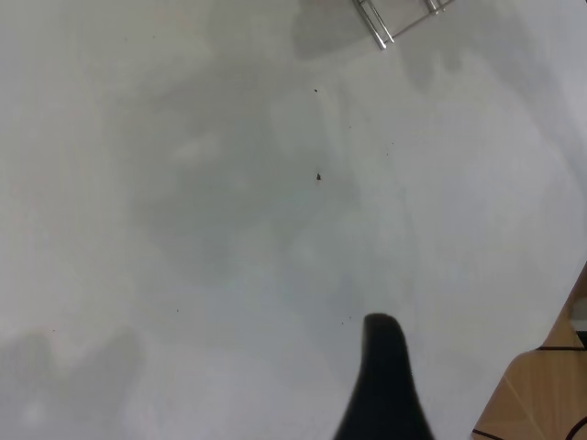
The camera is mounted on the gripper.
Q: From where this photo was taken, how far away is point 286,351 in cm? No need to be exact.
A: 36 cm
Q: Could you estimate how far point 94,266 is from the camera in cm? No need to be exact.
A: 30 cm
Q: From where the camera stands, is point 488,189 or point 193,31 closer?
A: point 193,31
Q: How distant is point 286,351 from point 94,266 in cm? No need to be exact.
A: 13 cm
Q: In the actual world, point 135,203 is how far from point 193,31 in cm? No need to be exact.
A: 12 cm
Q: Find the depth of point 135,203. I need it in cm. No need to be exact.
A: 32 cm
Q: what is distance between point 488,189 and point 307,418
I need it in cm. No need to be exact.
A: 28 cm
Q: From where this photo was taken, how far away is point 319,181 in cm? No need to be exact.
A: 40 cm
